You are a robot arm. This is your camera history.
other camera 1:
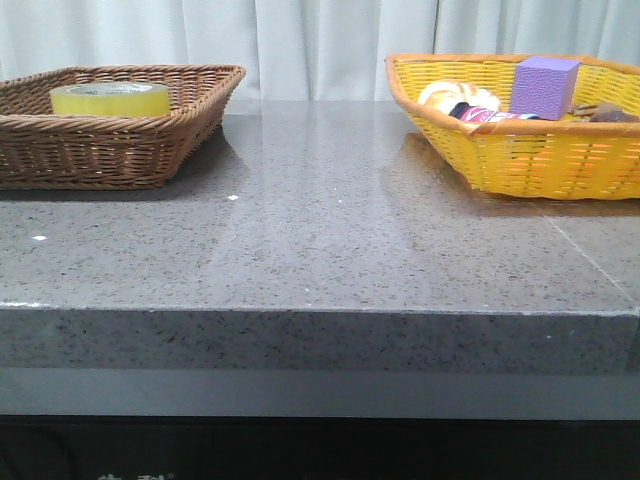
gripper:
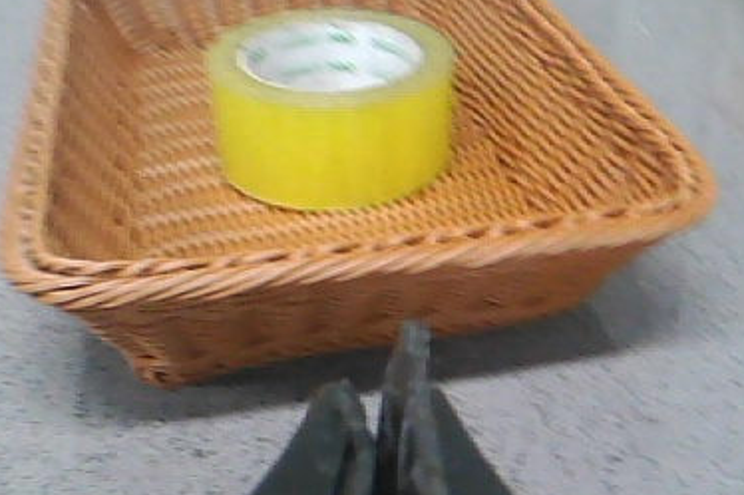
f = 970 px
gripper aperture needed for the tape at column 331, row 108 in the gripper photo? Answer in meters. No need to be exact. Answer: 0.11
